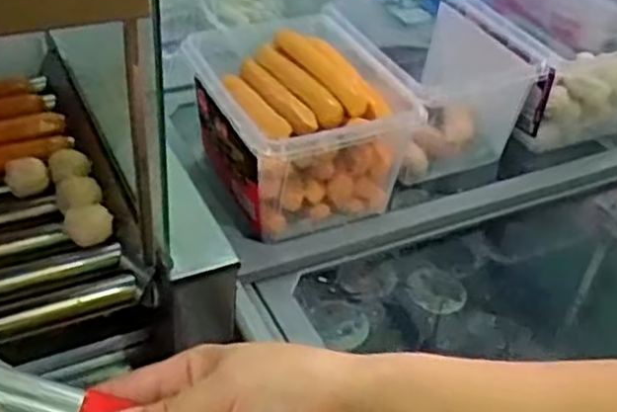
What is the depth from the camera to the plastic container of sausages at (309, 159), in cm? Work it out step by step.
Opposite edges: (202, 144), (415, 101)
True span parallel to the image plane ≈ 20.7 cm
Span in pixels = √((415 − 202)² + (144 − 101)²) = 217 px
Focal length ≈ 750 px
Depth = focal length × true span / span in pixels = 750 × 20.7 / 217 = 71.5 cm
